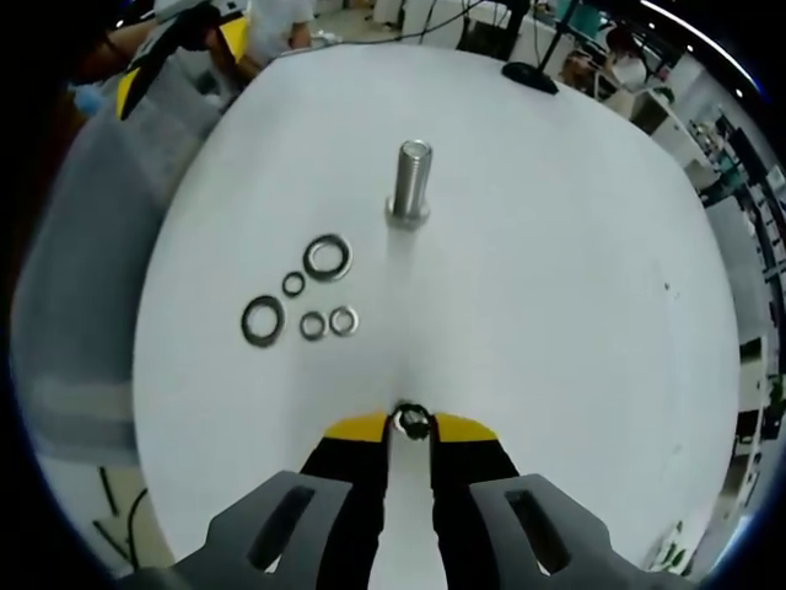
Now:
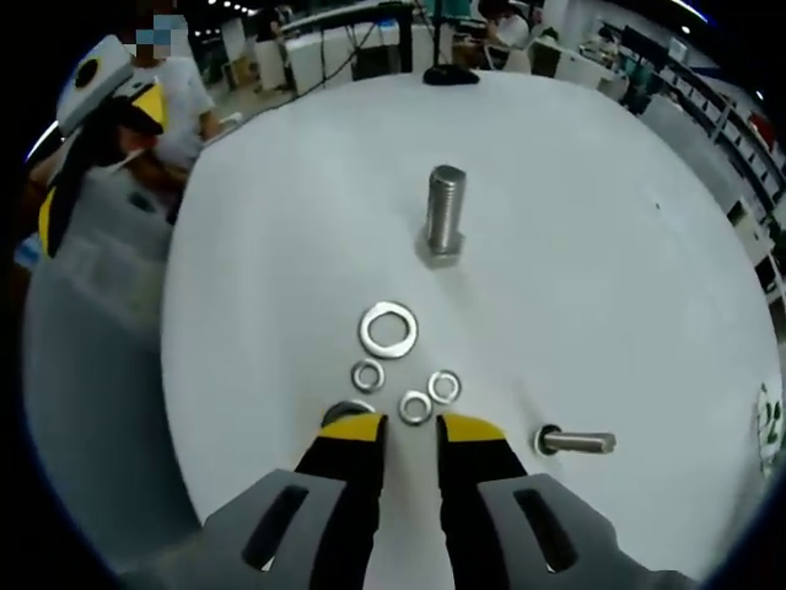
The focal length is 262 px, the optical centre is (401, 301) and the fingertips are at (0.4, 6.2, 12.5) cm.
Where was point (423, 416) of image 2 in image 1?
[318, 334]
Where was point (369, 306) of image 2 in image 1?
[324, 234]
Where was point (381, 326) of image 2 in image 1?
[325, 252]
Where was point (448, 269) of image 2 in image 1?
[404, 233]
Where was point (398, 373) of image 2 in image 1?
[318, 292]
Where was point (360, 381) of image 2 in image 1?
[288, 286]
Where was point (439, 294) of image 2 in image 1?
[384, 248]
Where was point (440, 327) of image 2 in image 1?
[369, 273]
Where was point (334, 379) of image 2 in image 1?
[272, 276]
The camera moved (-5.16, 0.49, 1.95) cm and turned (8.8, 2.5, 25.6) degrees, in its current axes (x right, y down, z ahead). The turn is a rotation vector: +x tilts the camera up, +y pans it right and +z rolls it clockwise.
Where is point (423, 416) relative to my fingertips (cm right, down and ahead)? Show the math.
Same point in image 1: (318, 334)
Lens distortion: small
Without the rotation = (318, 334) rotated by (-8.8, -2.5, -25.6) degrees = (335, 413)
Disparity in x = 335 − 423 = -88 px
Pixels from centre = 335 − 401 = -66 px
Depth = (focal length × move right − pixels from centre × move ahead) ÷ disparity = (262 × (-5.16) − (-66) × 1.95) ÷ (-88) = (-1351.92 − (-128.7)) ÷ (-88) = -1223.22 ÷ (-88) = 13.9 cm
Right of the camera ≈ 1.3 cm
Down from the camera ≈ 6.6 cm
From the fingertips = (right, down, depth) − fingertips = (1.3, 6.6, 13.9) − (0.4, 6.2, 12.5) = (0.9, 0.4, 1.4) cm
Is that point where the fingertips would close? maybe
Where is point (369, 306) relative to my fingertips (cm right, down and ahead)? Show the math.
Same point in image 1: (324, 234)
Lens distortion: small
Without the rotation = (324, 234) rotated by (-8.8, -2.5, -25.6) degrees = (300, 315)
Disparity in x = 300 − 369 = -69 px
Pixels from centre = 300 − 401 = -101 px
Depth = (focal length × move right − pixels from centre × move ahead) ÷ disparity = (262 × (-5.16) − (-101) × 1.95) ÷ (-69) = (-1351.92 − (-196.95)) ÷ (-69) = -1154.97 ÷ (-69) = 16.7 cm
Right of the camera = (x − centre x) × depth ÷ focal length = (369 − 401) × 16.7 ÷ 262 = -2.0 cm
Down from the camera = (y − centre y) × depth ÷ focal length = (306 − 301) × 16.7 ÷ 262 = 0.3 cm
From the fingertips = (right, down, depth) − fingertips = (-2.0, 0.3, 16.7) − (0.4, 6.2, 12.5) = (-2.4, -5.9, 4.2) cm
Is that point where the fingertips would close? no
